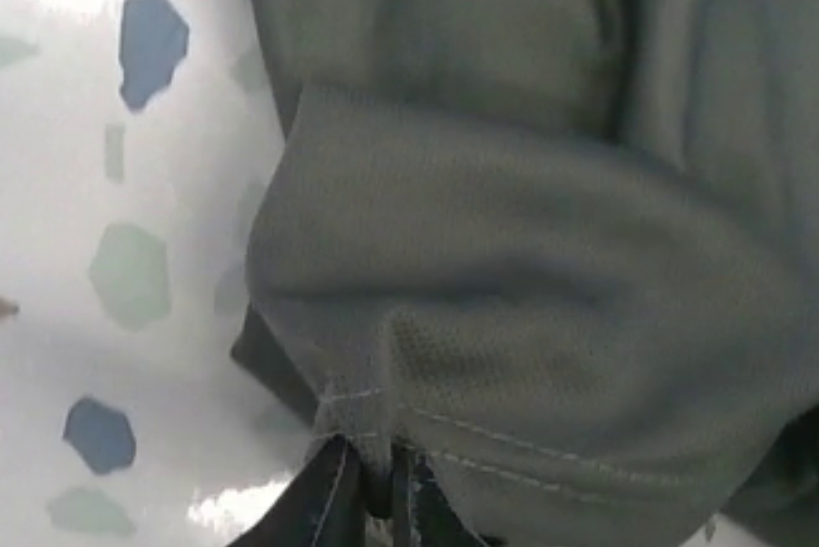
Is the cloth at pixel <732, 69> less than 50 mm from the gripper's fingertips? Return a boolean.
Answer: false
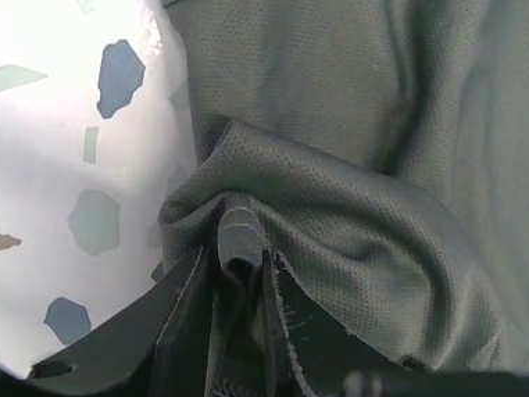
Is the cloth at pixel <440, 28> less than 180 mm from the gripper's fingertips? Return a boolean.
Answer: true
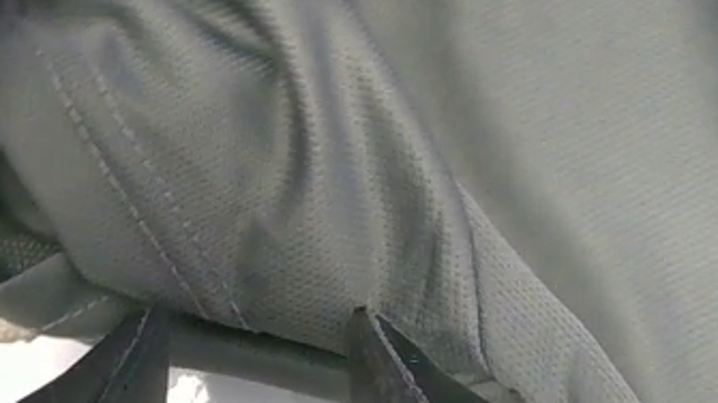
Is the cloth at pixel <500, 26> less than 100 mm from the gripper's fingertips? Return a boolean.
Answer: true
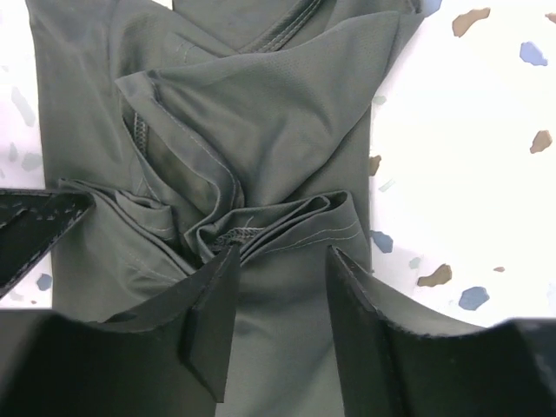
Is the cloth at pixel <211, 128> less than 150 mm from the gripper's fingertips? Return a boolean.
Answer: true
